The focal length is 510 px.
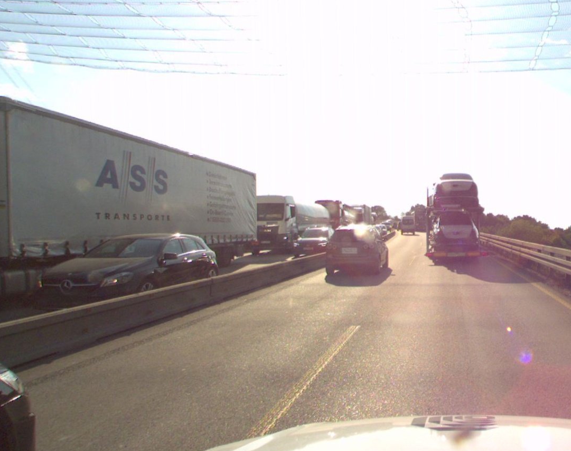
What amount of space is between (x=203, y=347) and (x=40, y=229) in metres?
6.74

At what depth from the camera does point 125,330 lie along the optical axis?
8.73 m

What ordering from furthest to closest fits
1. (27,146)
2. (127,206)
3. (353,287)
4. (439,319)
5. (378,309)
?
(127,206) > (353,287) > (27,146) > (378,309) > (439,319)

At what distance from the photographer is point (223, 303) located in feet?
37.6

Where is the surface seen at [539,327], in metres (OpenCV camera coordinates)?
(3.65, 1.51, 6.86)

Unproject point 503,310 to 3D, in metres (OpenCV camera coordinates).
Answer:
(3.83, 1.54, 8.57)

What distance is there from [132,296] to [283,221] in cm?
2040

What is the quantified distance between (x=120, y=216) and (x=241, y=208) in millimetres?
8289

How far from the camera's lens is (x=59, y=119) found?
13062 millimetres

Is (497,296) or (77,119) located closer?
(497,296)

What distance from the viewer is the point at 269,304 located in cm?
1092

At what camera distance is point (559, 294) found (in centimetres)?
1001

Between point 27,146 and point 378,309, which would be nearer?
point 378,309

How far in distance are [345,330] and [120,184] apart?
9220 mm

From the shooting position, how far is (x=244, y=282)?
13.4 metres

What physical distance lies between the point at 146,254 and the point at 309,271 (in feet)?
21.8

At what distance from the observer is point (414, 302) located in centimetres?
1016

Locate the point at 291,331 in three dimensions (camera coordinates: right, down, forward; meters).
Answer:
(0.13, 1.55, 7.94)

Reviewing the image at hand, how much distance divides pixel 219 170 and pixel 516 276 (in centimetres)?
1196

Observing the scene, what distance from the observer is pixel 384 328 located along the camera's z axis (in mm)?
7559

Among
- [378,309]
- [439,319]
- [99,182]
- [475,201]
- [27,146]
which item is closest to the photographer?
[439,319]

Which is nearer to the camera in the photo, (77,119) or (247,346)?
(247,346)

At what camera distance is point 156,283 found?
11.0 meters
